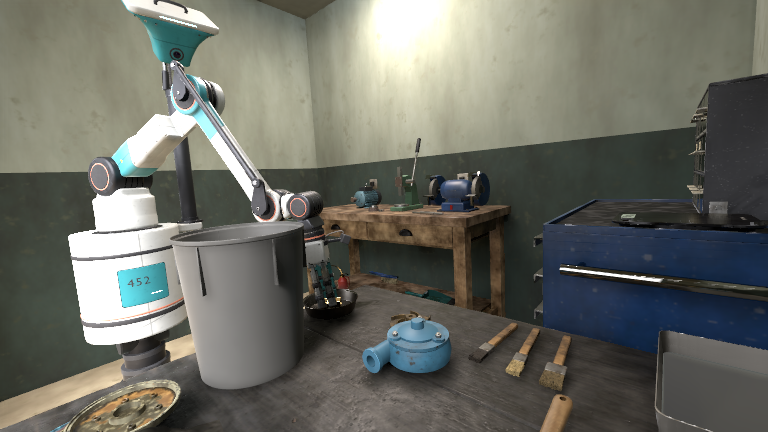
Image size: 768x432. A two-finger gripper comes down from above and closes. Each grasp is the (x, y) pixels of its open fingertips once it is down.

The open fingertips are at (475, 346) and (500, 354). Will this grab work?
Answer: Yes

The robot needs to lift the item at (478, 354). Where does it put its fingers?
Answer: [[485, 338], [509, 346]]

